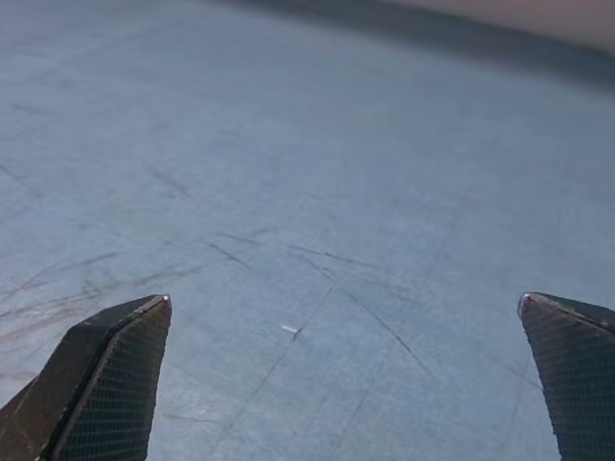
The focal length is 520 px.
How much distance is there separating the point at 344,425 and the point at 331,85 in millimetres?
275

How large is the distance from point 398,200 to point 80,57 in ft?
0.903

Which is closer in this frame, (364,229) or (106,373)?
(106,373)

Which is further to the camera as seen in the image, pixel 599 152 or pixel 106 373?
pixel 599 152

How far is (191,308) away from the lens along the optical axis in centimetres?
19.7

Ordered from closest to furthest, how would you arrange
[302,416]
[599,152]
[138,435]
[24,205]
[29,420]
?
[29,420] < [138,435] < [302,416] < [24,205] < [599,152]

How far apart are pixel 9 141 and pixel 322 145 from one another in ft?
0.576

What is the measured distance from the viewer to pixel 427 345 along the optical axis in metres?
0.192

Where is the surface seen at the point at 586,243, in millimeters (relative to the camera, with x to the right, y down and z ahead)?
(133, 7, 252)

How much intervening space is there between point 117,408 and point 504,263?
19.7 cm

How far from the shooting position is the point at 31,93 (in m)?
0.336

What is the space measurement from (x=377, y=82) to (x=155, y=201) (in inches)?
8.40

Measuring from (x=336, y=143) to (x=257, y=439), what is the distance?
0.641 feet

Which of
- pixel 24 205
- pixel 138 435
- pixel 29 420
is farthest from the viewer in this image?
pixel 24 205

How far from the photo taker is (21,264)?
0.207 m

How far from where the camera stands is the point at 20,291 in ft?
0.643

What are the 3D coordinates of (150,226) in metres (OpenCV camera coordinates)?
(-0.071, -0.002, 0.234)

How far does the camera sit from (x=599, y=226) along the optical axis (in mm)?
266

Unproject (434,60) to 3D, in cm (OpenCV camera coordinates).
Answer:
(10.5, -14.2, 44.3)

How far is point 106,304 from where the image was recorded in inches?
7.66

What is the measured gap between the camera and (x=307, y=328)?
19.5 centimetres

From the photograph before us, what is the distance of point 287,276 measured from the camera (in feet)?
0.708

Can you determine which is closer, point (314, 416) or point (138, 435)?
point (138, 435)
